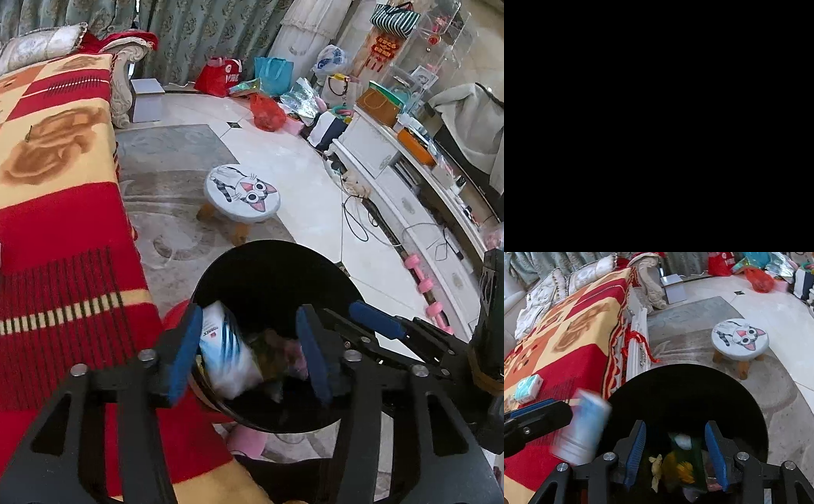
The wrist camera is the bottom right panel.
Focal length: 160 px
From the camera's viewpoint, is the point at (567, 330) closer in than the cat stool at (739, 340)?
yes

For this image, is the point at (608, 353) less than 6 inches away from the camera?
no

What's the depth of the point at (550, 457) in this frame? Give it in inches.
6.5 inches

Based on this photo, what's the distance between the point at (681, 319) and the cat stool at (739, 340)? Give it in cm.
60.4 centimeters

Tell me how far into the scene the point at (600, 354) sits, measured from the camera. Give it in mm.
308 millimeters

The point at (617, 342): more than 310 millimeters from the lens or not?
yes

